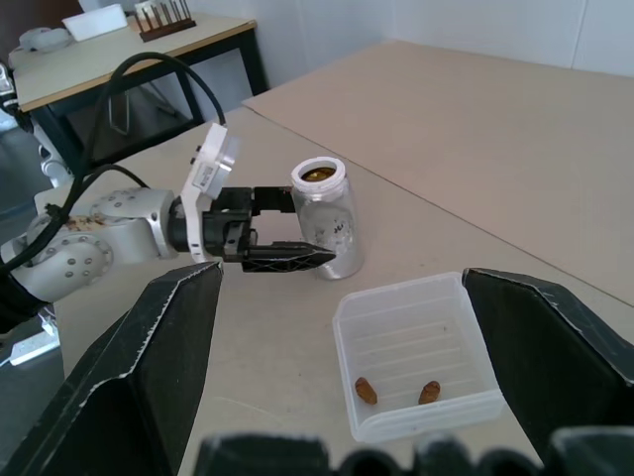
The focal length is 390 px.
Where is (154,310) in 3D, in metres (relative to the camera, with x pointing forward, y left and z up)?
(0.069, 0.028, -0.013)

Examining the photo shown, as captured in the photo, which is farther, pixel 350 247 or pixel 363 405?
pixel 350 247

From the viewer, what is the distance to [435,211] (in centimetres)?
42.8

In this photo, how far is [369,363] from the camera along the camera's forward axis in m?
0.307

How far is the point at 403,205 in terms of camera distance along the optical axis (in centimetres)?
44.6

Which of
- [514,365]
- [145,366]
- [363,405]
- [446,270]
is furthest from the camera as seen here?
[446,270]

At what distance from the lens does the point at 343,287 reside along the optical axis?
0.371 metres

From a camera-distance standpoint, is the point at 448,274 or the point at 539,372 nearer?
the point at 539,372

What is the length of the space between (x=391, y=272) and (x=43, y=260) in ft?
0.960

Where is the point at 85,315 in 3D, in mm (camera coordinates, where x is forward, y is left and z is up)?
(402, 234, -81)

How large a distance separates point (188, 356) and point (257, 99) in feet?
2.589

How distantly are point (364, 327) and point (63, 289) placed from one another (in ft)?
0.798

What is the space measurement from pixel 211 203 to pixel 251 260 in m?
0.059

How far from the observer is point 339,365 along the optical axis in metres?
0.312

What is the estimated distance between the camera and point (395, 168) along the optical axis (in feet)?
1.651

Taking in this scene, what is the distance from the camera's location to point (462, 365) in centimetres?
29.1

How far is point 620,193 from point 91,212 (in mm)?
499

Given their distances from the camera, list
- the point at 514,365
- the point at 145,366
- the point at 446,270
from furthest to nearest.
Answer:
the point at 446,270 → the point at 514,365 → the point at 145,366

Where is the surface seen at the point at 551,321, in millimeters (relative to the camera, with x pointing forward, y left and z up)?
(70, -43, -15)

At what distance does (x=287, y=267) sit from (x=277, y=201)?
0.246 feet

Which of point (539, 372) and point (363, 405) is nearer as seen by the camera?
point (539, 372)

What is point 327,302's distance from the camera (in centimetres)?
36.0

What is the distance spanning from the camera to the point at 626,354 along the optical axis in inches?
2.38
